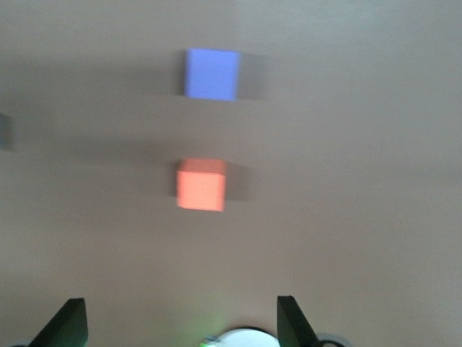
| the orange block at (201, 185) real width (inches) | 2.9 |
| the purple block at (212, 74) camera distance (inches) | 16.1 |
